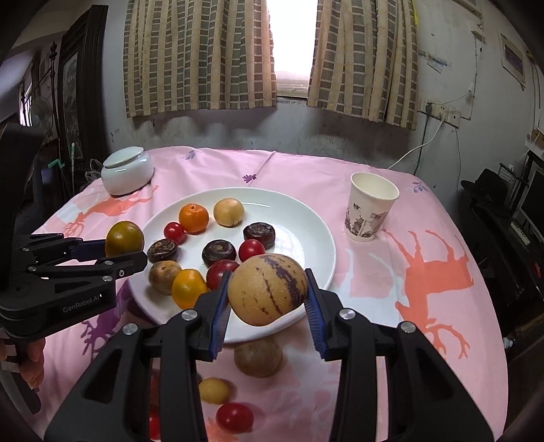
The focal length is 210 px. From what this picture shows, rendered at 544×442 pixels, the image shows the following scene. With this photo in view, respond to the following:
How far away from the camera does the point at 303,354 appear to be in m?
0.165

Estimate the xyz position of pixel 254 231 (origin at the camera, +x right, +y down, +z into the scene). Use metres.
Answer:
(-0.019, 0.011, 0.266)

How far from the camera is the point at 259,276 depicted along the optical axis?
9.1 centimetres

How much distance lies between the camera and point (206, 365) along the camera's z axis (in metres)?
0.155

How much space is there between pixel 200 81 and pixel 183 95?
16.5 centimetres

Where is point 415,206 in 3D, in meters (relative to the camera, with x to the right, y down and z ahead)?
(0.292, -0.032, 0.345)

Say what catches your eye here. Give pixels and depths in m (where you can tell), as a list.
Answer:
- red tomato [235, 417]
- tan purple-streaked melon-like fruit [267, 294]: 0.087 m

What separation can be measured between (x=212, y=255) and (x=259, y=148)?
885 millimetres

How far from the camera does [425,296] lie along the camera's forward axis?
0.625 feet

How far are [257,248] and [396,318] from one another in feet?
0.586

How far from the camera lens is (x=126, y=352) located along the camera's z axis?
0.047 metres

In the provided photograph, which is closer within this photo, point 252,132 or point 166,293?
point 166,293

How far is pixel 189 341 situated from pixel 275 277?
0.046 meters

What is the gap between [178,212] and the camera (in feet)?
0.996

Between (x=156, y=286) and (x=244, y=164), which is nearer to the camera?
(x=156, y=286)

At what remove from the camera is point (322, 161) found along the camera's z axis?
0.487 m

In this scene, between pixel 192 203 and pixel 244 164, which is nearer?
pixel 192 203

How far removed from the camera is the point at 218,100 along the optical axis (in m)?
0.741
